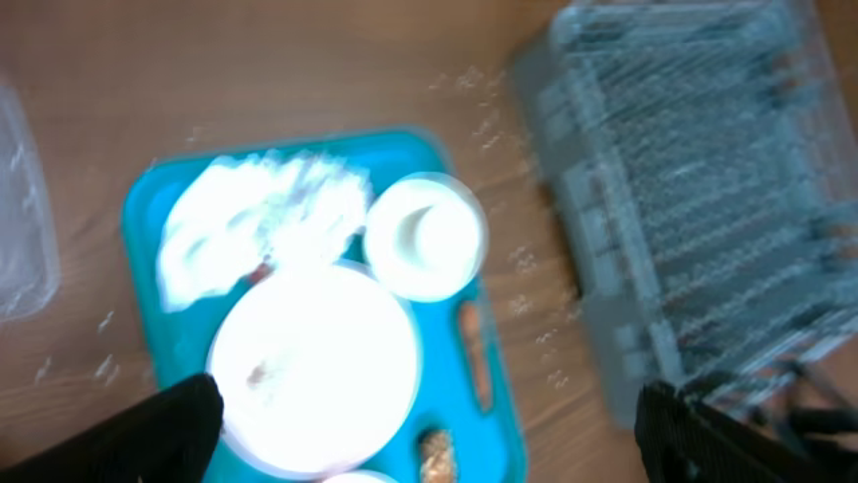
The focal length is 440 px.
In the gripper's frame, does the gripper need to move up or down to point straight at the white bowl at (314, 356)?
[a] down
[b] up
[a]
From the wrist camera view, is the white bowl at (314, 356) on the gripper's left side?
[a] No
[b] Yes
[b]
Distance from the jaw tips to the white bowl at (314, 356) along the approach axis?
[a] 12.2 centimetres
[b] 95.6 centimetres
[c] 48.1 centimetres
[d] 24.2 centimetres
[d]
